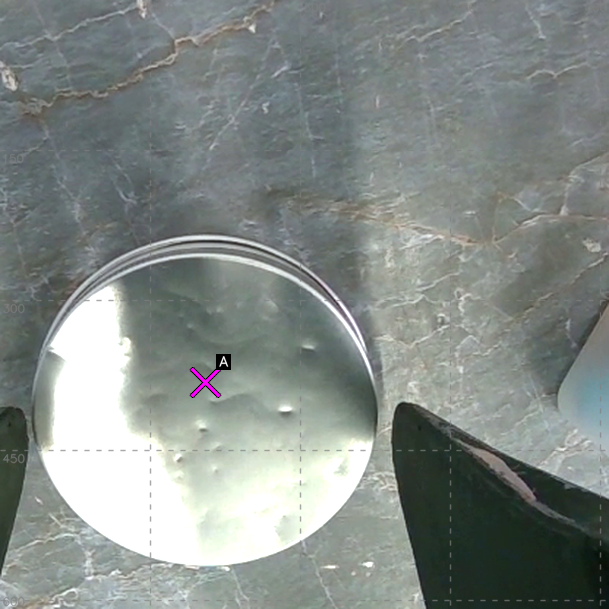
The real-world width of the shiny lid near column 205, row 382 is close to 0.081 m.
